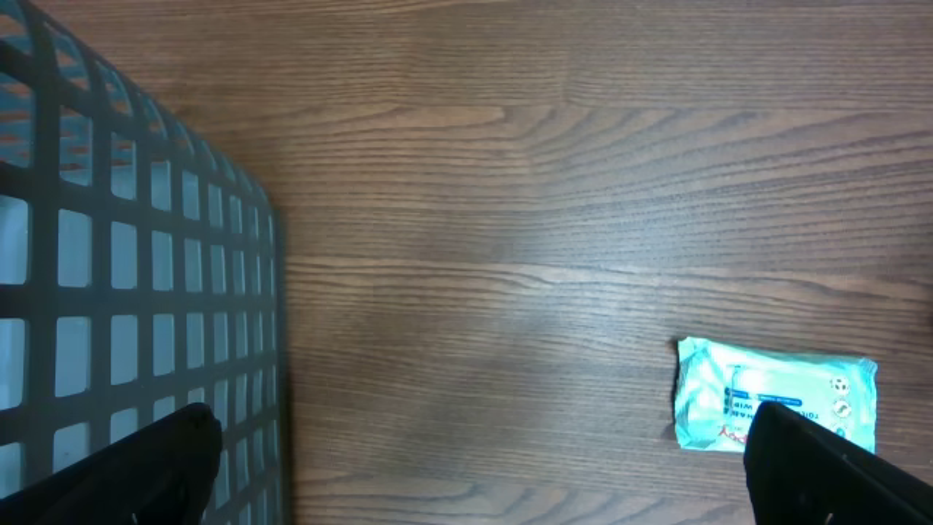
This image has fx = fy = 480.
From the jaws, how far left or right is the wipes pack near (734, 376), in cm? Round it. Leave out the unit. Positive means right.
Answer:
18
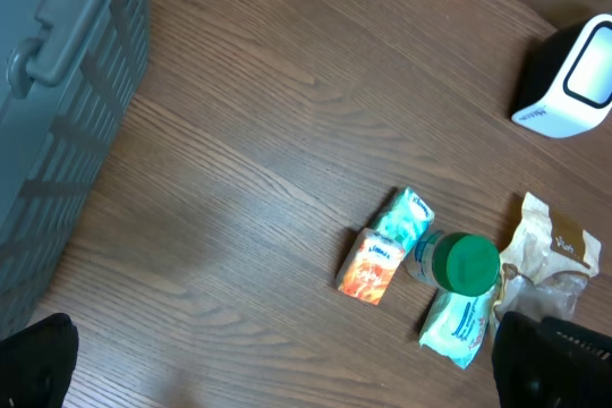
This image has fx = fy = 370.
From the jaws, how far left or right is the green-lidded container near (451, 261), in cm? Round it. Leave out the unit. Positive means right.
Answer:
18
